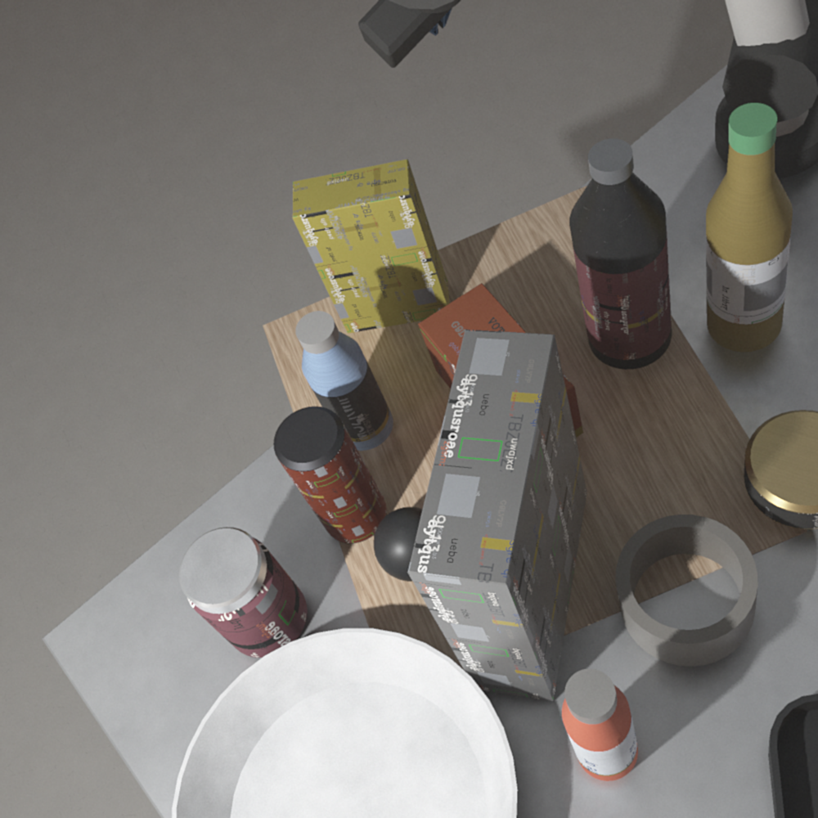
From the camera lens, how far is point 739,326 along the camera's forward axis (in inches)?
34.91

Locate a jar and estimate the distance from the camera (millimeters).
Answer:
[242, 591], 785 millimeters

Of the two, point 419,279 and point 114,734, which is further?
point 419,279

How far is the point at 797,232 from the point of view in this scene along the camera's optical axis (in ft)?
3.157

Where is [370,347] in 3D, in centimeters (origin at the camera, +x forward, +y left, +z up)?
(100.0, 3.4, 5.5)

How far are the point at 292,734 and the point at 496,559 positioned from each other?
288 mm

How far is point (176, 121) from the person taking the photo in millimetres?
2450

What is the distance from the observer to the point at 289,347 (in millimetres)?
1020

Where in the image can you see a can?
(330, 474)

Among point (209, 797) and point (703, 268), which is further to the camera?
point (703, 268)

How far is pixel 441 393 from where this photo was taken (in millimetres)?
958

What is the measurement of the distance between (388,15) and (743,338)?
1.223 feet

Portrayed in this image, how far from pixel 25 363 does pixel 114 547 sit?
0.481 m

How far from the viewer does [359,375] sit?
869 mm

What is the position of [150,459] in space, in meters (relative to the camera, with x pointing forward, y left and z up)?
(2.005, 0.460, -0.089)

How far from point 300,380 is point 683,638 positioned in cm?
41.1

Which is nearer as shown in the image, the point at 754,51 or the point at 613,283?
the point at 613,283

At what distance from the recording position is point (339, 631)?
819 millimetres

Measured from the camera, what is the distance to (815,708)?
0.758m
